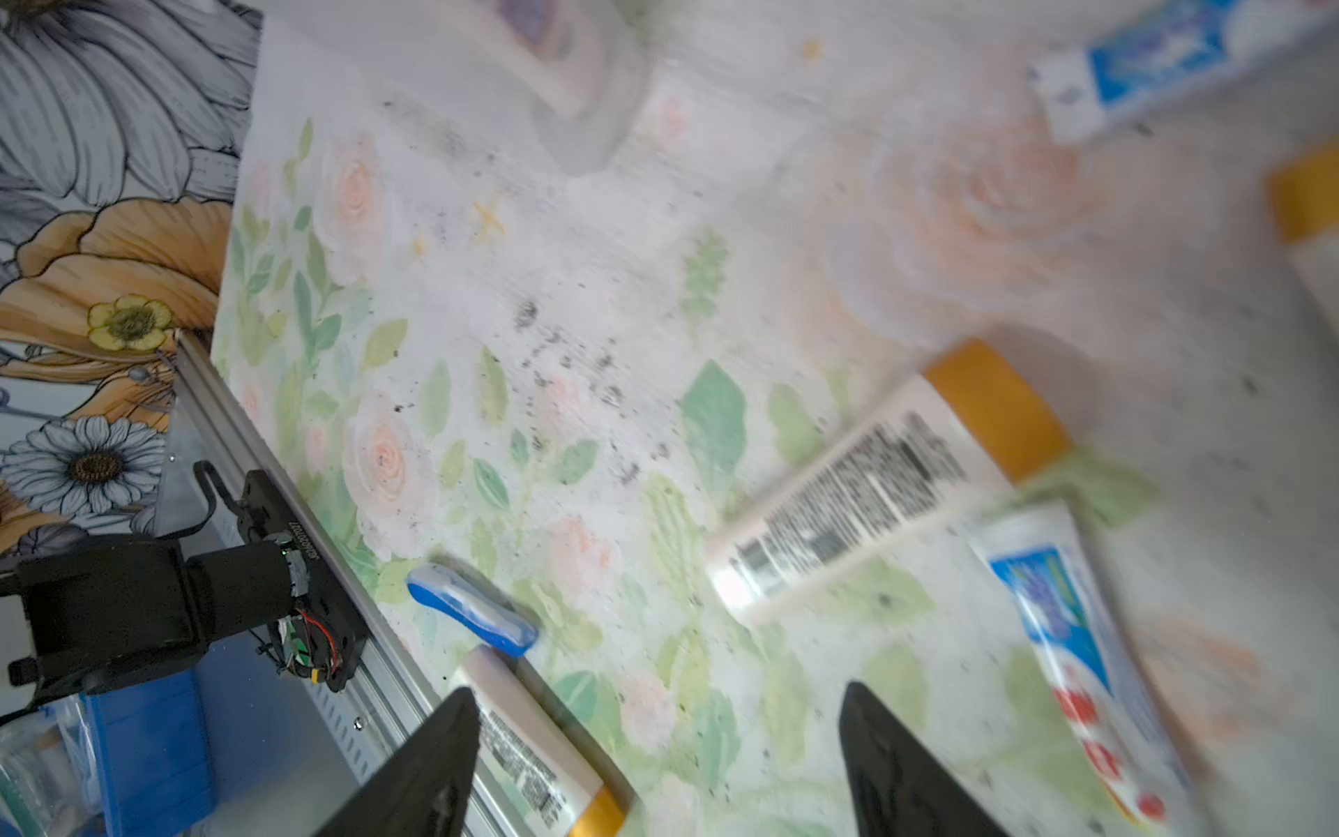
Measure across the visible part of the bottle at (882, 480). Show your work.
Real size: about 13.1 cm
Edges: (715, 587), (1031, 387)
Size in the image = sqrt((1031 - 715)^2 + (587 - 387)^2) = 374 px
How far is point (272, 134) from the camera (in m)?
0.38
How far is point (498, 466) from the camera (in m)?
0.28
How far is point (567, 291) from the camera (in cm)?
24.2
